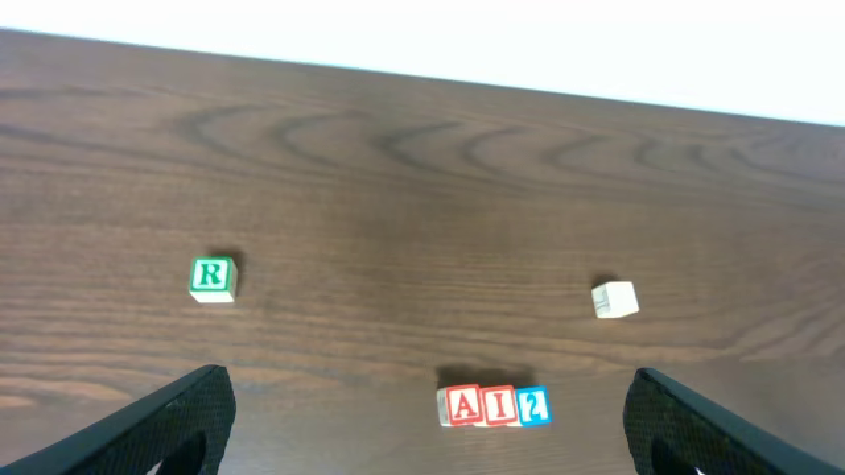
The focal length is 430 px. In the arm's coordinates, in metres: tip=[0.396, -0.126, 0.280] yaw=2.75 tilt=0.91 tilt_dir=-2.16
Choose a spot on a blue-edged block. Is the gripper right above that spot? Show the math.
Blue-edged block: pixel (532, 396)
Spot straight below the gripper: (334, 420)
Gap right in the image ≈ 0.163 m
Gap up in the image ≈ 0.020 m
Image right, in the arm's axes = (cos(yaw), sin(yaw)) = (cos(2.75), sin(2.75)) = (-0.924, 0.382)
Image up, in the arm's axes = (-sin(yaw), cos(yaw)) = (-0.382, -0.924)
Move = gap right · image right + gap up · image up = 0.163 · (-0.924, 0.382) + 0.020 · (-0.382, -0.924) = (-0.158, 0.044) m
Target = tip + move = (0.396, -0.126) + (-0.158, 0.044) = (0.238, -0.082) m
Distance to move = √((-0.158)² + 0.044²) = 0.164 m
Lined up (within 0.02 m)? 0.164 ≥ 0.02, so no
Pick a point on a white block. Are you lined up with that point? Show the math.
White block: pixel (614, 296)
Spot straight below the gripper: (334, 420)
Gap right in the image ≈ 0.260 m
Gap up in the image ≈ 0.116 m
Image right, in the arm's axes = (cos(yaw), sin(yaw)) = (cos(2.75), sin(2.75)) = (-0.924, 0.382)
Image up, in the arm's axes = (-sin(yaw), cos(yaw)) = (-0.382, -0.924)
Move = gap right · image right + gap up · image up = 0.260 · (-0.924, 0.382) + 0.116 · (-0.382, -0.924) = (-0.285, -0.008) m
Target = tip + move = (0.396, -0.126) + (-0.285, -0.008) = (0.111, -0.134) m
Distance to move = √((-0.285)² + (-0.008)²) = 0.285 m
Lined up (within 0.02 m)? 0.285 ≥ 0.02, so no
